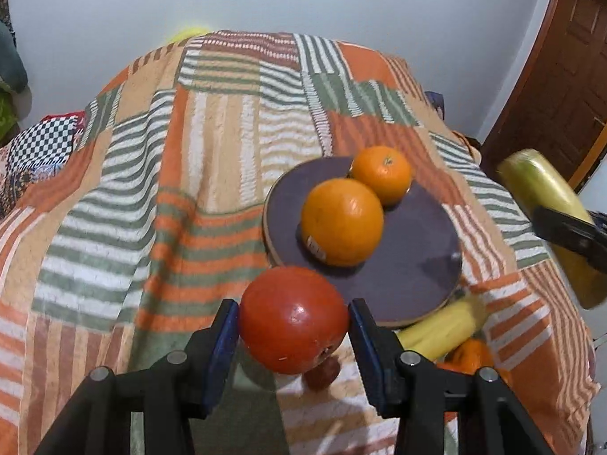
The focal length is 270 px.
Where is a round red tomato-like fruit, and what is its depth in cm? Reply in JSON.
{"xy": [293, 315], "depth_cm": 9.7}
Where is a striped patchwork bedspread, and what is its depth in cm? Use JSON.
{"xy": [120, 255], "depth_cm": 19.4}
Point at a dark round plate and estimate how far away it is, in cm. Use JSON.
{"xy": [411, 273], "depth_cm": 22.8}
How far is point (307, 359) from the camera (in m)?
0.096
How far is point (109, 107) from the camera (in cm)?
32.3
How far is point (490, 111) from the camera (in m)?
1.603
